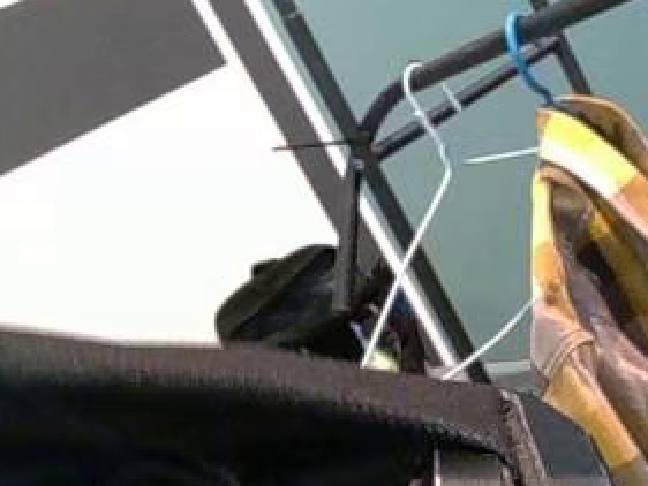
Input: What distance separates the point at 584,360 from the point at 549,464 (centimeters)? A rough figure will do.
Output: 48 cm
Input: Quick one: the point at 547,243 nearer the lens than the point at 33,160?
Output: yes
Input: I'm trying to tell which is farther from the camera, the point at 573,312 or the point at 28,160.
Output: the point at 28,160
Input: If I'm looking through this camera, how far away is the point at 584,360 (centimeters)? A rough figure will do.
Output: 55 cm
